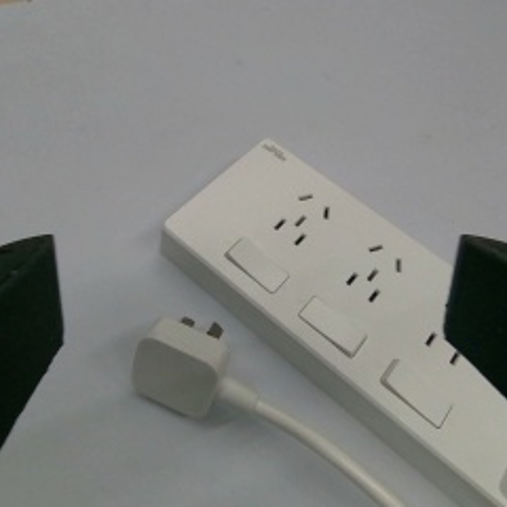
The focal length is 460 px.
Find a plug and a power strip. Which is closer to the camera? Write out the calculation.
Plug: pixel (182, 355), depth ~ 17.9 cm
Power strip: pixel (311, 269), depth ~ 21.9 cm
Depths: 17.9 < 21.9
Closer: plug
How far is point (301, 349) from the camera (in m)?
0.204
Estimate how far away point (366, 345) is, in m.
0.202
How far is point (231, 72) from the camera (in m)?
0.314
